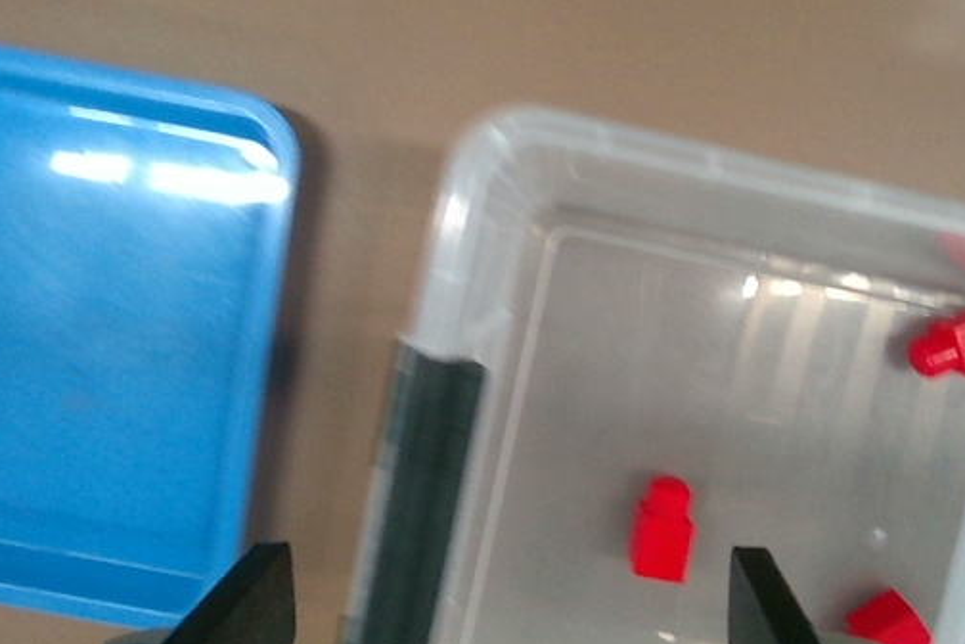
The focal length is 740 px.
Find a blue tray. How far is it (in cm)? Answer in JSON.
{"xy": [115, 204], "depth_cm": 45.5}
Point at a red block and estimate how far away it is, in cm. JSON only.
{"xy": [659, 549], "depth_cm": 43.6}
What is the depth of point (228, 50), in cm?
44.8
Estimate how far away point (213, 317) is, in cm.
46.2
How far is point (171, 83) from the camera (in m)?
0.421
